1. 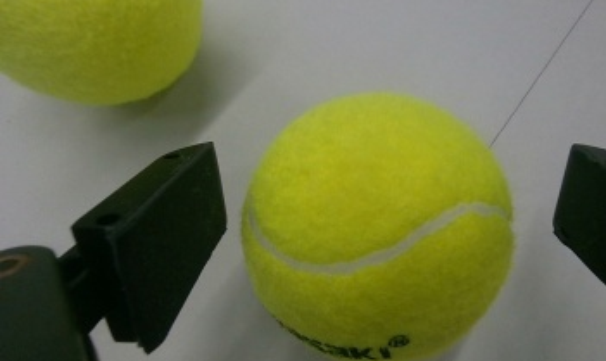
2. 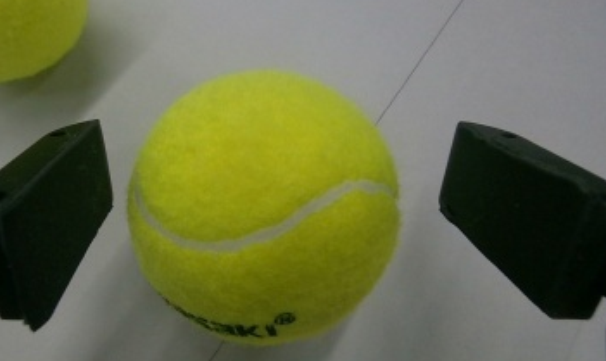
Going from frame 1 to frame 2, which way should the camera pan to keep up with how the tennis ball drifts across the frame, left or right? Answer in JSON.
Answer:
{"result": "left"}
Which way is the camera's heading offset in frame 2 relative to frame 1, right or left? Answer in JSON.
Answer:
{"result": "right"}
